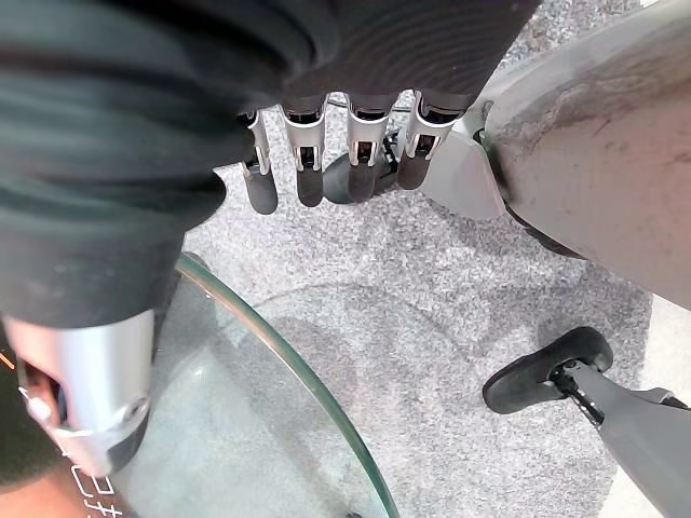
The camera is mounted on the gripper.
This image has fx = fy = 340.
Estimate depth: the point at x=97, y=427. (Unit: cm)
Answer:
approximately 6 cm
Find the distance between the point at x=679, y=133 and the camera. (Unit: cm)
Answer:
approximately 7 cm
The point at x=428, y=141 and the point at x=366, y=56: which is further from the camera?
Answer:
the point at x=428, y=141
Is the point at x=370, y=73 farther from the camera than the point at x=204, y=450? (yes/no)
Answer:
no
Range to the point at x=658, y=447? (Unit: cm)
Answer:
approximately 31 cm
